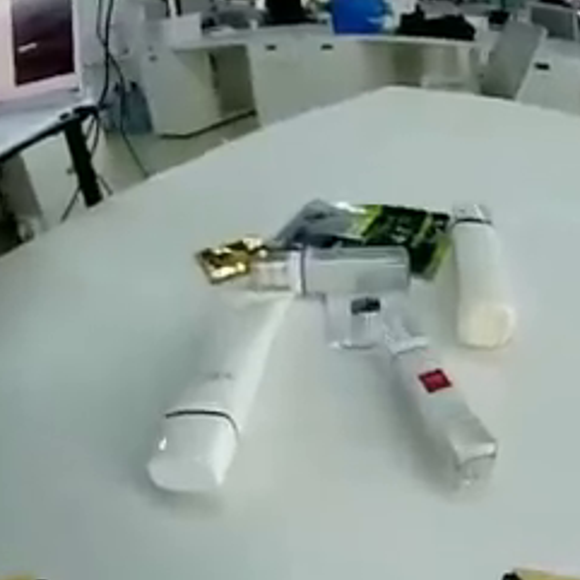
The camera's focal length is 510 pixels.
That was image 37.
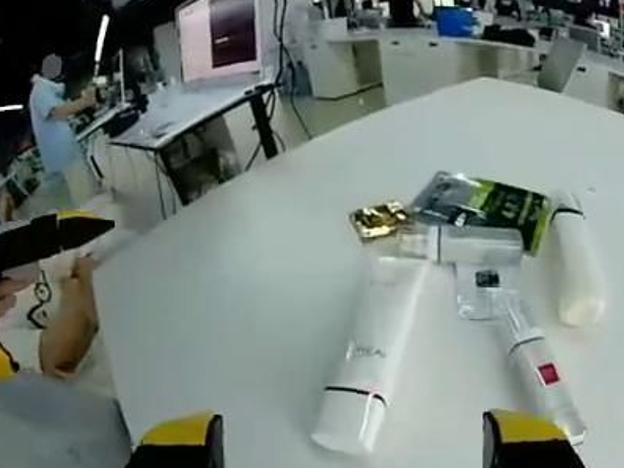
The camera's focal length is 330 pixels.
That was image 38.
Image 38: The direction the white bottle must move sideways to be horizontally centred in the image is left.
